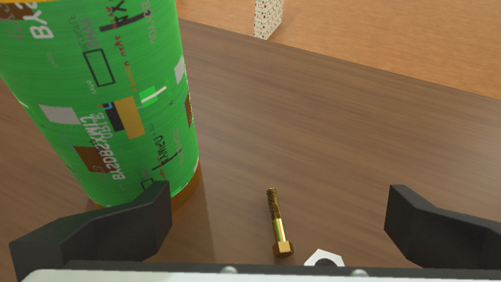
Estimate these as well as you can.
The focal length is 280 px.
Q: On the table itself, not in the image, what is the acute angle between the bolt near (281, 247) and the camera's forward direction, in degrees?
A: Approx. 9°.
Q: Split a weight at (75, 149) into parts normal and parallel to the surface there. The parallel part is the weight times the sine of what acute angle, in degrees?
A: Approx. 90°.
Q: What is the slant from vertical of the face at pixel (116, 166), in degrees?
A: Approx. 0°.
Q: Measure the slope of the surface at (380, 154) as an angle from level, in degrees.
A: Approx. 0°.
